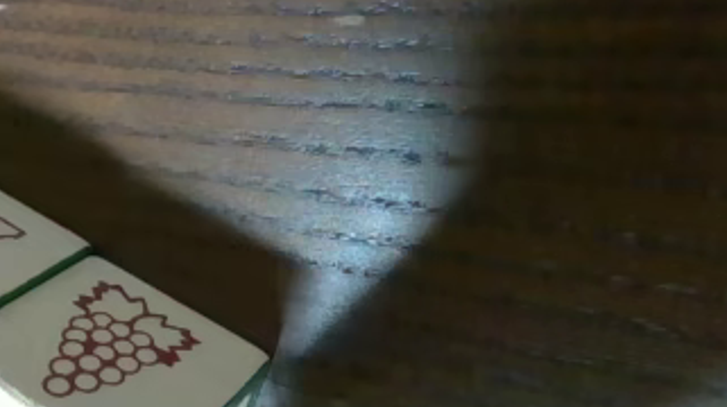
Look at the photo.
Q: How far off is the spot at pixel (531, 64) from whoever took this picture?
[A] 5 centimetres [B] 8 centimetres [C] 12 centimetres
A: [B]
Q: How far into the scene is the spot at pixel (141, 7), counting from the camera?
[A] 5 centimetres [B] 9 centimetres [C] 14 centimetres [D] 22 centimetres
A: [B]
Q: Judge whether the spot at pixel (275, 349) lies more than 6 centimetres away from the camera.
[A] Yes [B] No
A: [A]
